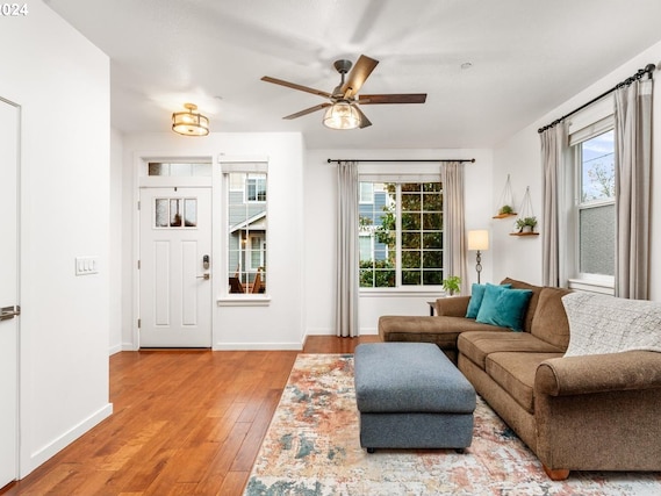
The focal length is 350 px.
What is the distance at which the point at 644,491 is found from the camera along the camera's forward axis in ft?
5.67

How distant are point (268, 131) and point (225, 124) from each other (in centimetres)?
53

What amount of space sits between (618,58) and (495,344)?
8.07 feet

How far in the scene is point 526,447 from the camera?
2.16 metres

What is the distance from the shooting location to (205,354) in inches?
172

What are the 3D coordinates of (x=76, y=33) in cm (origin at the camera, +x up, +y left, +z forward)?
(144, 170, 245)

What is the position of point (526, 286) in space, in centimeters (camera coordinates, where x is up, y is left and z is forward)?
(-41, -210, 365)

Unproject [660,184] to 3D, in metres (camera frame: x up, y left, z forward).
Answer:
(0.46, -2.40, 2.45)

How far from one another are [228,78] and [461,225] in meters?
3.62

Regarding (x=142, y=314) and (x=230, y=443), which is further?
(x=142, y=314)

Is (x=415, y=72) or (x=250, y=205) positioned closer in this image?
(x=415, y=72)

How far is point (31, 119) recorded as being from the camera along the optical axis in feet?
6.87

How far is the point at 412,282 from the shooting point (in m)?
5.32

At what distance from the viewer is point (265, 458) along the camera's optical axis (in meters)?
2.12

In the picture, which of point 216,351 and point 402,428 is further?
point 216,351

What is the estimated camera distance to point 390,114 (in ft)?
12.6

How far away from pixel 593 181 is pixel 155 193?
16.3ft

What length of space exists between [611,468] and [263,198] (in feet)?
13.7

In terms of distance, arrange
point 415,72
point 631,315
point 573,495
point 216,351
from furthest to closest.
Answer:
point 216,351 → point 415,72 → point 631,315 → point 573,495

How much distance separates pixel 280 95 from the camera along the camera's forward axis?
3.45m

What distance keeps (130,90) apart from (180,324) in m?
2.75

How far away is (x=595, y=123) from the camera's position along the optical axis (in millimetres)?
3108

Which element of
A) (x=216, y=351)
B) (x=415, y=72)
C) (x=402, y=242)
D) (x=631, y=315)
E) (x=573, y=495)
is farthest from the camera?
(x=402, y=242)
